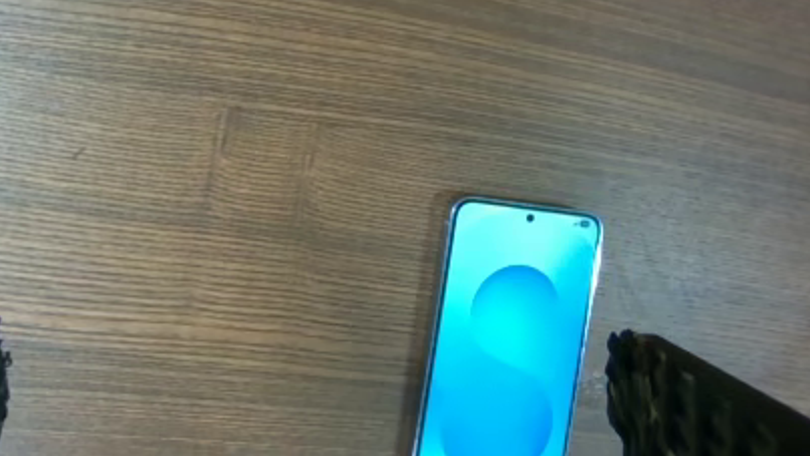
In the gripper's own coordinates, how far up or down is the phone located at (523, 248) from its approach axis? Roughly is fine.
Down by 94 millimeters.
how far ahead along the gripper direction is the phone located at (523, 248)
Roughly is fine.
157 millimeters.
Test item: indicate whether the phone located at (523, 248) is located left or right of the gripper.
Right.
